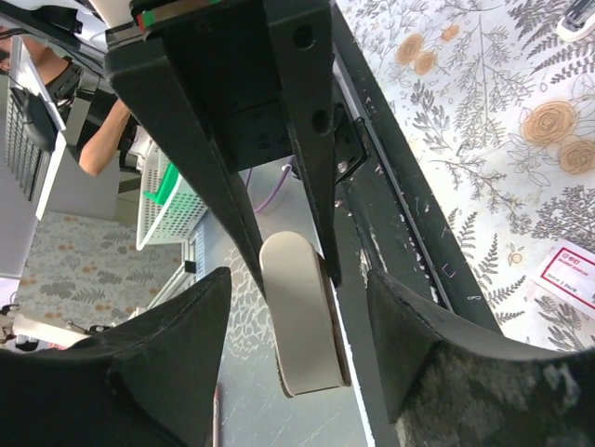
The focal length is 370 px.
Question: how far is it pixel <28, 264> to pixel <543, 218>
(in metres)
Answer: I get 2.321 m.

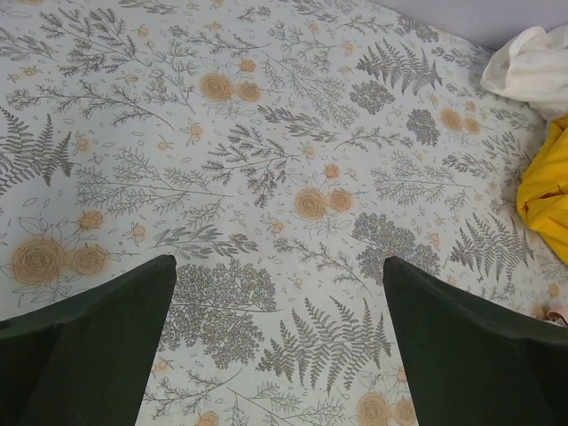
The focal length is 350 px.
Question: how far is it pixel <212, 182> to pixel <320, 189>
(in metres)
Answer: I get 0.130 m.

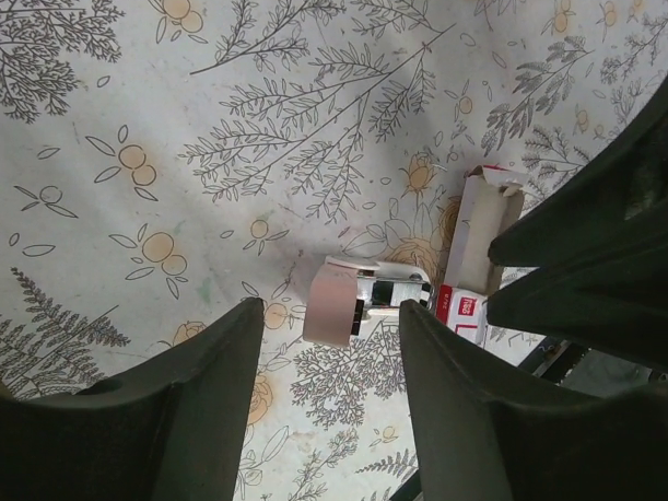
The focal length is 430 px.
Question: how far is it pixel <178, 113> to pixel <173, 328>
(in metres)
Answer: I get 0.089 m.

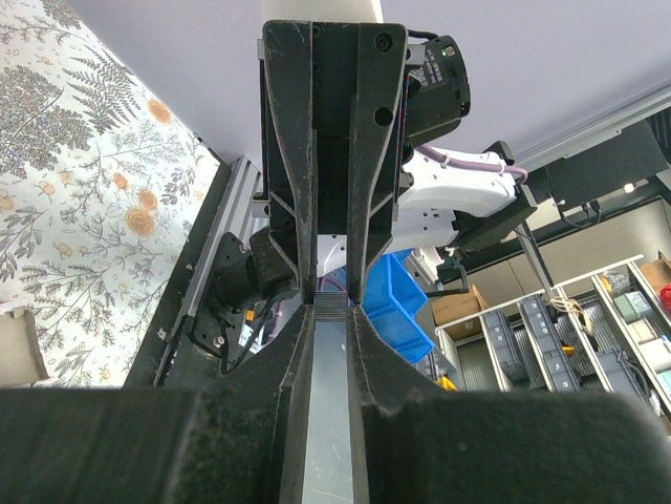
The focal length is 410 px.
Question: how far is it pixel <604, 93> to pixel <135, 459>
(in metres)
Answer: I get 0.878 m.

